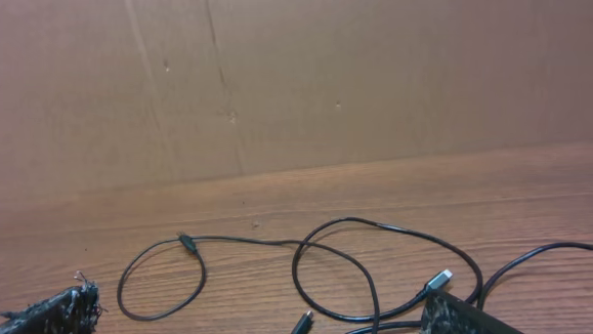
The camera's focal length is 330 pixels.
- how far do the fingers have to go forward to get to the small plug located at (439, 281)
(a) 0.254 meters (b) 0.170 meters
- b
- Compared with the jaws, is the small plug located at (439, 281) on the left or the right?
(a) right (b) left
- a
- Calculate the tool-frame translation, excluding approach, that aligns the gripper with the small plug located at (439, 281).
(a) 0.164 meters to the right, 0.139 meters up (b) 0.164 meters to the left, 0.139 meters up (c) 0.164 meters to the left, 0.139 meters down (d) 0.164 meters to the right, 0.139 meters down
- d
